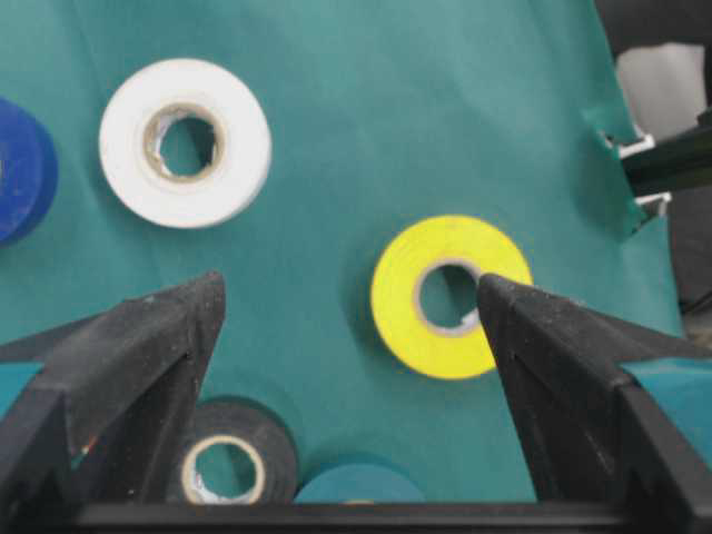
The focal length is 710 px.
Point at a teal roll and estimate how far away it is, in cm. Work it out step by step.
Location: (358, 485)
Opposite edges: (306, 483), (413, 483)
Size in pixels = 413 − 306 = 107 px
Actual size ≈ 4.9 cm
Depth = focal length × actual size / size in pixels = 710 × 4.9 / 107 = 32.5 cm
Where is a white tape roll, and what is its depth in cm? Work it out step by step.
Location: (186, 144)
Opposite edges: (99, 143), (270, 143)
Size in pixels = 270 − 99 = 171 px
Actual size ≈ 7.8 cm
Depth = focal length × actual size / size in pixels = 710 × 7.8 / 171 = 32.4 cm
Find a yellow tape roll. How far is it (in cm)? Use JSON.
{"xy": [445, 298], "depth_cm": 34.3}
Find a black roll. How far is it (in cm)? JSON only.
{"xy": [228, 465], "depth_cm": 33.8}
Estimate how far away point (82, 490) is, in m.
0.097
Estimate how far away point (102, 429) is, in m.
0.100
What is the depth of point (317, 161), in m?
0.344
